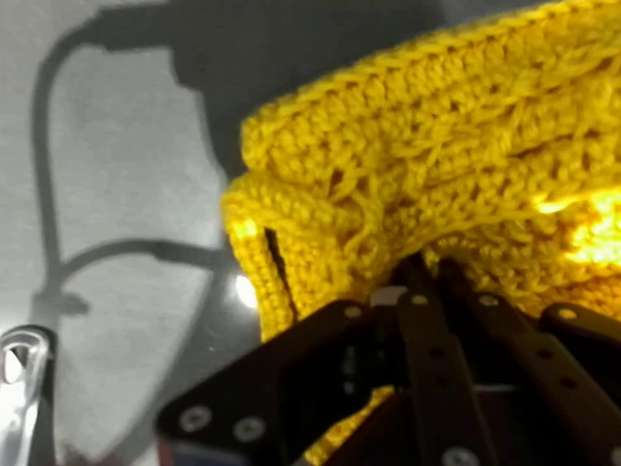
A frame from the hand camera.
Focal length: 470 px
Please estimate how far the cloth @ 446,142 lies from the surface at 252,177.
[A] 1.8 cm
[B] 3.3 cm
[C] 10.9 cm
[D] 6.0 cm
-> [D]
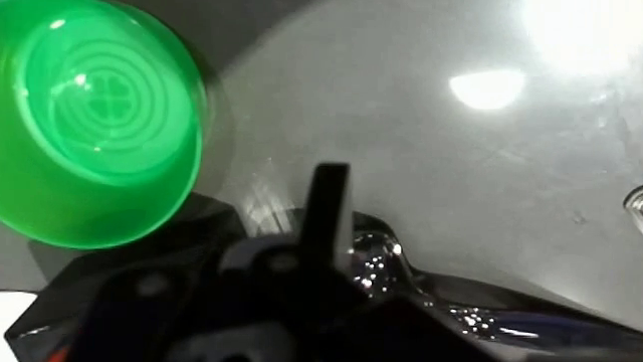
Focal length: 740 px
Please estimate how far the surface at 178,75 lies from the green cup @ 68,121.
[A] 7.9 cm
[B] 4.0 cm
-> [A]
